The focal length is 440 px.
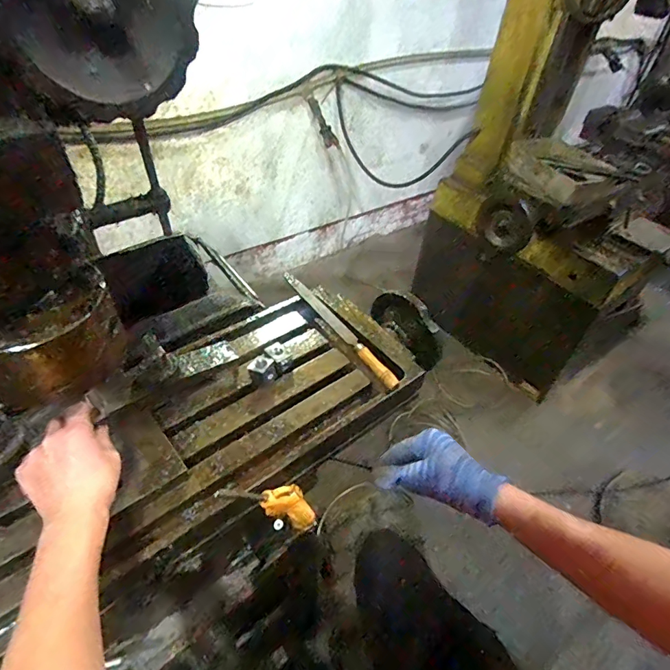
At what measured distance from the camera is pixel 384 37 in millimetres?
1671

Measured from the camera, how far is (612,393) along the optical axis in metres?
1.826

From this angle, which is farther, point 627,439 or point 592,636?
point 627,439

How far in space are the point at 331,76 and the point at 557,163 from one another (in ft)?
3.188

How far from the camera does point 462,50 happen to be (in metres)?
1.991

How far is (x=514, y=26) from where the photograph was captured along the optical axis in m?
1.344

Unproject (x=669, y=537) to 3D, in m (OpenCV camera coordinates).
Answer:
(1.015, 0.615, 1.329)

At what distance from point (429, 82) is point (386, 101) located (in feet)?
0.897

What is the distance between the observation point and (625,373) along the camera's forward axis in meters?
1.775

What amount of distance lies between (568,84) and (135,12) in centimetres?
165.8

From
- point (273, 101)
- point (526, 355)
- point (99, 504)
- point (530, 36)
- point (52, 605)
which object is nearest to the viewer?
point (52, 605)

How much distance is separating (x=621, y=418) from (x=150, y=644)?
1970 mm

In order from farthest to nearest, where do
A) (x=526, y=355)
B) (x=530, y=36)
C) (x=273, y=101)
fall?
1. (x=526, y=355)
2. (x=273, y=101)
3. (x=530, y=36)

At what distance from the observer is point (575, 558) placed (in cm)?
40.4

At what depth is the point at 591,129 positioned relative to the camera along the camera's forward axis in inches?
56.41

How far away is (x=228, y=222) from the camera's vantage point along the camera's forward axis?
1836 mm

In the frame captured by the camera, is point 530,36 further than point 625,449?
No

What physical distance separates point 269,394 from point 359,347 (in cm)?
14.6

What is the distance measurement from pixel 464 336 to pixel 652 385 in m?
0.767

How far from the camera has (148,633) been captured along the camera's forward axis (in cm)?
52.7

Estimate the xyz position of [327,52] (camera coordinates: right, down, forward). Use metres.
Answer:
(-0.026, -1.029, 1.596)

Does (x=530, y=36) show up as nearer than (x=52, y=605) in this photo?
No

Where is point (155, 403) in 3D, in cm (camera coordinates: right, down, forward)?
(-21.9, 8.3, 54.2)
